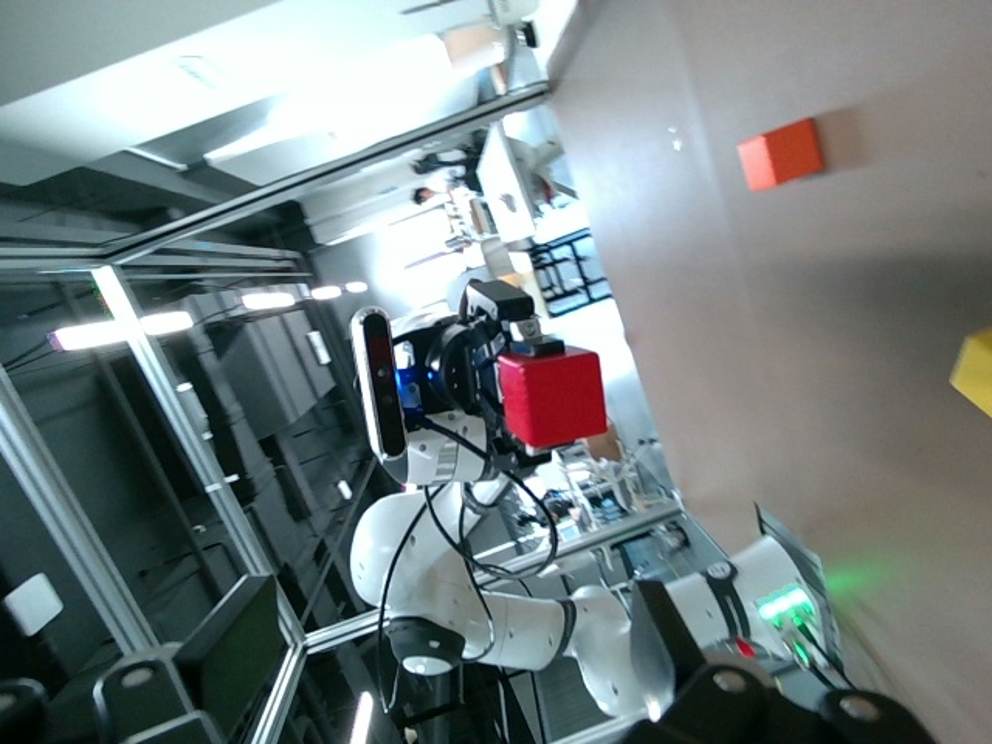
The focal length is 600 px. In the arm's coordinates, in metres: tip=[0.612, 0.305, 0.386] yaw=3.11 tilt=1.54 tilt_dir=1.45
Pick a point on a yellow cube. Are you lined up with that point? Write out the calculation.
Yellow cube: pixel (966, 368)
Where the gripper would land if lowered straight down: right of the image
Gap right in the image ~ 0.066 m (measured parallel to the ground, though from here the point appears left of the landing spot)
Gap up in the image ~ -0.248 m
Image right, in the arm's axes = (cos(yaw), sin(yaw)) = (cos(3.11), sin(3.11)) = (-1.000, 0.032)
Image up, in the arm's axes = (-sin(yaw), cos(yaw)) = (-0.032, -1.000)
Move = gap right * image right + gap up * image up = 0.066 * (-1.000, 0.032) + (-0.248) * (-0.032, -1.000) = (-0.058, 0.250) m
Goal = tip + move = (0.612, 0.305) + (-0.058, 0.250) = (0.554, 0.555) m
Length of the move = sqrt((-0.058)**2 + 0.250**2) = 0.257 m
Lined up (within 0.02 m)? 0.257 >= 0.02, so no
